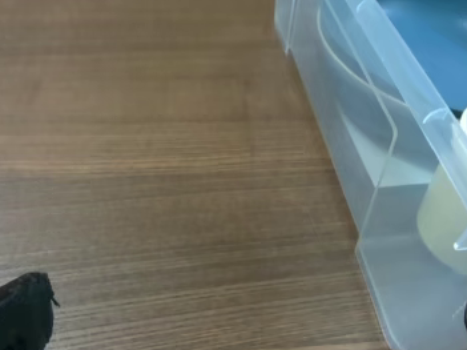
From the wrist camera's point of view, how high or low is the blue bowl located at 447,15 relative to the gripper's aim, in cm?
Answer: Moving 0.3 centimeters up aligns it.
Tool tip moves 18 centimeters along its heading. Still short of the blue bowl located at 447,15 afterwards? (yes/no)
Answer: Yes
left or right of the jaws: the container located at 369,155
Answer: Hmm, right.
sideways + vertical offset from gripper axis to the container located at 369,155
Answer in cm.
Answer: The gripper should go 6.2 centimeters right and 4.3 centimeters down.
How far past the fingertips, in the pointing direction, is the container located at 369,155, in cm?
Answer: Looks like 14.8 centimeters.
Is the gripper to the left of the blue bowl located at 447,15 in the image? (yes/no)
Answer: Yes
